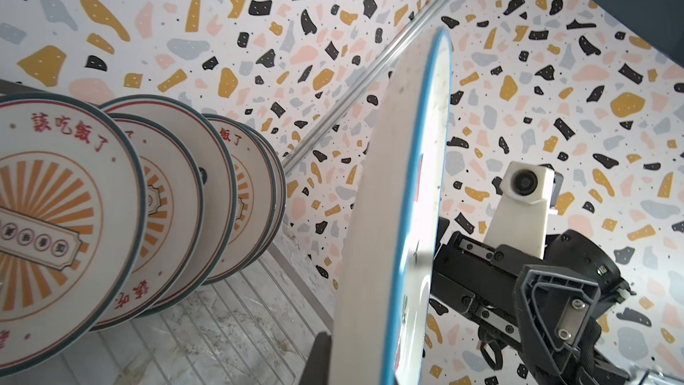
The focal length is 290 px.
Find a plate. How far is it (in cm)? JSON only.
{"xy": [37, 163], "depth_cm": 21.7}
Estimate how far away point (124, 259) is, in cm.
20.1
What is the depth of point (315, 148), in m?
0.889
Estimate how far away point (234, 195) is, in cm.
27.7
